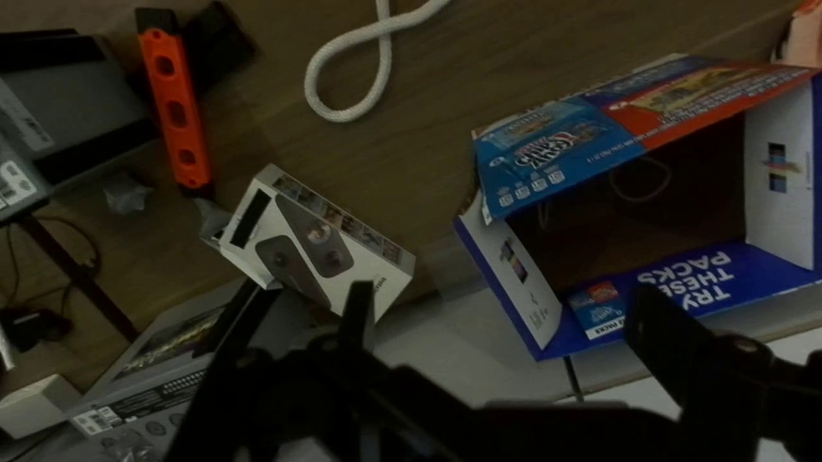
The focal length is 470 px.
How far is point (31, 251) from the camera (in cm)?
72.8
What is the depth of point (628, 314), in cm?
15.6
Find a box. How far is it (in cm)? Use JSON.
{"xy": [295, 241], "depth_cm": 60.4}
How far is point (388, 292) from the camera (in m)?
0.625
